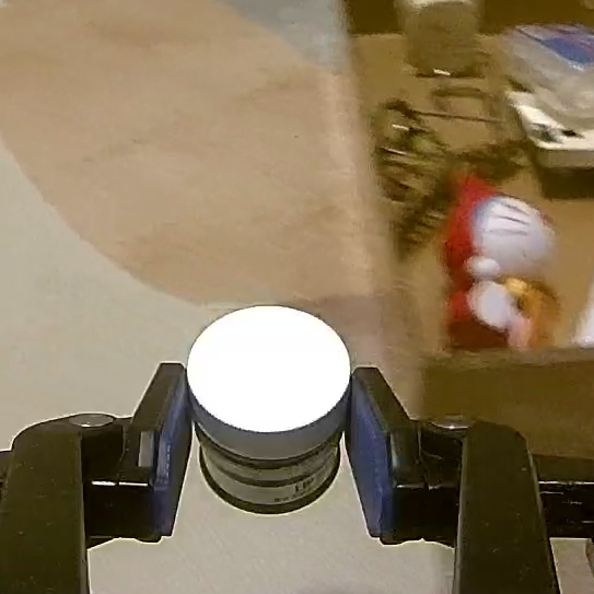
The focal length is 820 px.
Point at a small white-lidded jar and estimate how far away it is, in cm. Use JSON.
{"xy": [267, 373], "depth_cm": 12.8}
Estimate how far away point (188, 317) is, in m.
0.327
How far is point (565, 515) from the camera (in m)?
0.085
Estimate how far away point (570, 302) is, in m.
0.323
